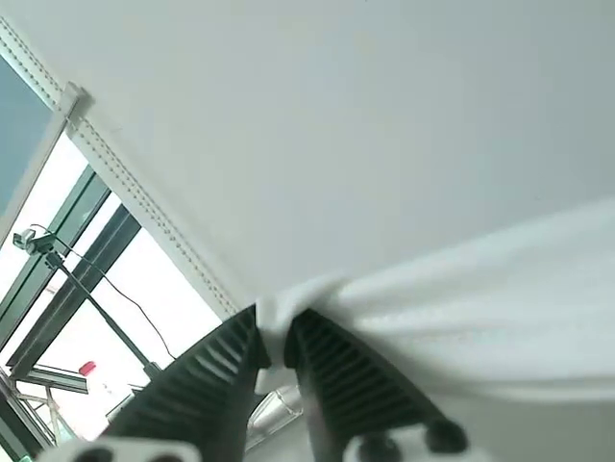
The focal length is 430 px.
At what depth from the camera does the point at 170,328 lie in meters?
1.005

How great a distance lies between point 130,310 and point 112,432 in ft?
3.418

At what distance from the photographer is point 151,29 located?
0.511 metres

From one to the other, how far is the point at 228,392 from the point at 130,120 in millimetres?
544

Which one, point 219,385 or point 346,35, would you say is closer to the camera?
point 219,385

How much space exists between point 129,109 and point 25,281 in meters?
0.703

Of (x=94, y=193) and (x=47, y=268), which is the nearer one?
(x=94, y=193)

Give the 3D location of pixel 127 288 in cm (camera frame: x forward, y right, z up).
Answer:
(102.2, -41.8, -13.2)

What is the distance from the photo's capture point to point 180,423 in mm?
82

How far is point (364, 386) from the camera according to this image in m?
0.093

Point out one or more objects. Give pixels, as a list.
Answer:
- window (145, 299)

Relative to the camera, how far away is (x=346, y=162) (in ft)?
1.516

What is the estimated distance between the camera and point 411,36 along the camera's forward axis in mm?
402

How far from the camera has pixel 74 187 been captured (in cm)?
88.8

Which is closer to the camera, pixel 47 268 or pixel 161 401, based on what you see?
pixel 161 401

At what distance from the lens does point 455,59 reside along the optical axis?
39.3cm

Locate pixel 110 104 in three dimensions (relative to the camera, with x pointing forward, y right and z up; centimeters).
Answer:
(56.8, -25.5, 16.6)

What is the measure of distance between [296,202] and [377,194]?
0.313ft
